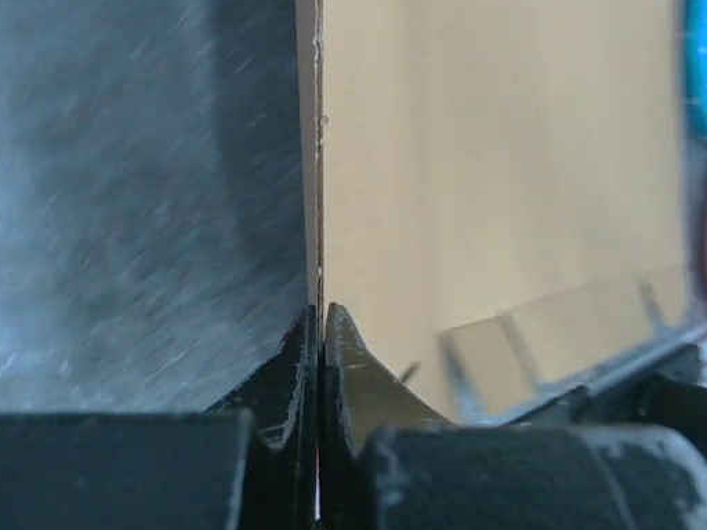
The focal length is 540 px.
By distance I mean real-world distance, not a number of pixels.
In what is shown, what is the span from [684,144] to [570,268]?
20.6cm

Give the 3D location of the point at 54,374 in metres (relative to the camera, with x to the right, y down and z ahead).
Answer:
(-0.123, 0.045, 0.217)

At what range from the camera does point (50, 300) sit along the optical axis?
0.21 meters

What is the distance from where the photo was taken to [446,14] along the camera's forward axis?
330 mm

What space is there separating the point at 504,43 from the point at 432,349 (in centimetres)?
20.9

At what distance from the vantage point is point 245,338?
0.27 m

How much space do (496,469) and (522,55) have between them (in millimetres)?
389

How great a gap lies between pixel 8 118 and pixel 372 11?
19.2cm

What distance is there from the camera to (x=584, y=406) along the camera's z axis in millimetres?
436

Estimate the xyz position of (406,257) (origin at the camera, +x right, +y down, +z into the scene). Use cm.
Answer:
(3.1, -0.5, 32.3)

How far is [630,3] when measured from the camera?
446 millimetres

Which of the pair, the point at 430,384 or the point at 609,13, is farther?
the point at 609,13

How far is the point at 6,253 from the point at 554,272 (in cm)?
35.1

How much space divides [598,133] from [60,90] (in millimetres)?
382

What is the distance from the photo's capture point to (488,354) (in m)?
0.37

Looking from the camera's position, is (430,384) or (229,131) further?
(430,384)

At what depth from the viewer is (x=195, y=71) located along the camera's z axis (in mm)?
245

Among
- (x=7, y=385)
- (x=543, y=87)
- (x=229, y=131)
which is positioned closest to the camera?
(x=7, y=385)

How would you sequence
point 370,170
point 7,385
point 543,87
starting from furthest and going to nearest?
point 543,87 → point 370,170 → point 7,385

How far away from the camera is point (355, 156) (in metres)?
0.30

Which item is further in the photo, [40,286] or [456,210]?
[456,210]

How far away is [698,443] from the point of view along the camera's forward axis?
1.396 ft

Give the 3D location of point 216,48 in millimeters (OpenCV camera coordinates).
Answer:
(-65, -102, 250)
